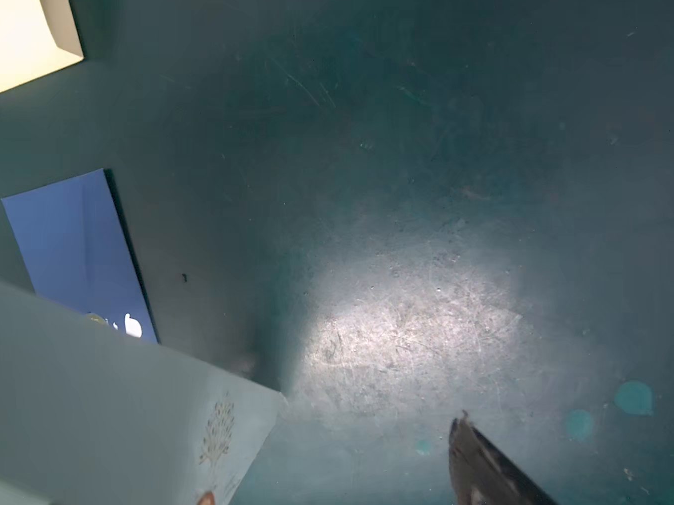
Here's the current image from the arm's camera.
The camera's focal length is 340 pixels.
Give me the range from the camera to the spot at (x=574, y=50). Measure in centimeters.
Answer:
16.3 cm
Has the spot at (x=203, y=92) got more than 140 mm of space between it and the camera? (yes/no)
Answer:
yes
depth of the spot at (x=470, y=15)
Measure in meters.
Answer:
0.166 m
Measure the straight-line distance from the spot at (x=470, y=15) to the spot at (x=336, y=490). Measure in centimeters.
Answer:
28.2 cm
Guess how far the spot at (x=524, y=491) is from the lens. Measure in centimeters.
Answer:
7.6 cm
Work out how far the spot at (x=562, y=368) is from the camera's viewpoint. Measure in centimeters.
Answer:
19.6 cm
